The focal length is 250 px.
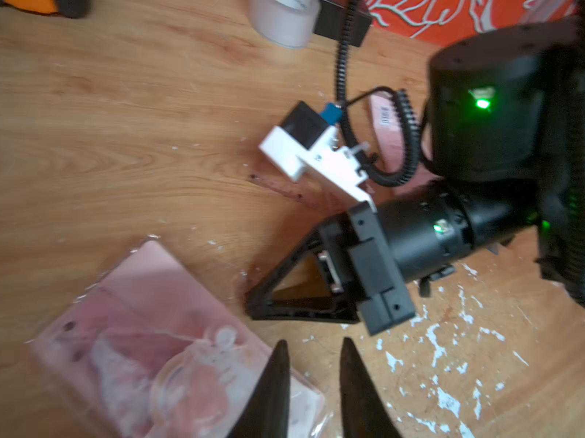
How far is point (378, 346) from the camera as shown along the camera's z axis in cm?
20.4

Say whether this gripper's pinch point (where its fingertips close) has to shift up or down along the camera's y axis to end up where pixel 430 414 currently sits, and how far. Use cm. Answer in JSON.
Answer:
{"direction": "down", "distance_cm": 9.8}

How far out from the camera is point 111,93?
24.0 centimetres

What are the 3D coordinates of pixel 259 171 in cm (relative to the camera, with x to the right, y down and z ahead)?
(-3.2, -4.5, 24.8)

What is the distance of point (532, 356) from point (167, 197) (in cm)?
38.6

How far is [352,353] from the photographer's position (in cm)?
8.3

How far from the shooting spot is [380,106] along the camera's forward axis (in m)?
0.339

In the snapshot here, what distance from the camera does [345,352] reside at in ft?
0.281

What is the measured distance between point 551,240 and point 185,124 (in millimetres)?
289

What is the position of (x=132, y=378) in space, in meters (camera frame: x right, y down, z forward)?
(-0.095, 0.089, 0.157)

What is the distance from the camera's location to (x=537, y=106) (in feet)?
0.336

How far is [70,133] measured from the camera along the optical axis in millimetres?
213

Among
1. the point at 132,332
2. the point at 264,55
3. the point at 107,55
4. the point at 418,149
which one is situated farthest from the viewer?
the point at 264,55

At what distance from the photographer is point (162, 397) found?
0.144 metres

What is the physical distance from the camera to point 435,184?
157 mm

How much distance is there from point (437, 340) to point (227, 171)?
24.6 cm

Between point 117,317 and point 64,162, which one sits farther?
point 64,162

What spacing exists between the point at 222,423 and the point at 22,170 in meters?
0.214

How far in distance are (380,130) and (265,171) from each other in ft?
0.590

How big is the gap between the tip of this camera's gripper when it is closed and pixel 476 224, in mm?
118

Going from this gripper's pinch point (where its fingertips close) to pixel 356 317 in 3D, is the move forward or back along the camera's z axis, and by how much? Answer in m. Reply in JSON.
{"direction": "forward", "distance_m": 0.055}

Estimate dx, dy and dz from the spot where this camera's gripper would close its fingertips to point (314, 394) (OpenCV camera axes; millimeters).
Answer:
(9, 68, 80)

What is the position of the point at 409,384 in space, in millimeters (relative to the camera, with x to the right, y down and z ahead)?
(96, 127, 197)

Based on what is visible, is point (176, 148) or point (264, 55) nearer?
point (176, 148)

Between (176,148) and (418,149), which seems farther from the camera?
(176,148)

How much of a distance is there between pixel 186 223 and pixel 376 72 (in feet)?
1.259

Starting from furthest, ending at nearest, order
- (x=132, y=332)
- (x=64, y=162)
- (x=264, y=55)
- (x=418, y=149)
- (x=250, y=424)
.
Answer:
(x=264, y=55)
(x=64, y=162)
(x=132, y=332)
(x=418, y=149)
(x=250, y=424)
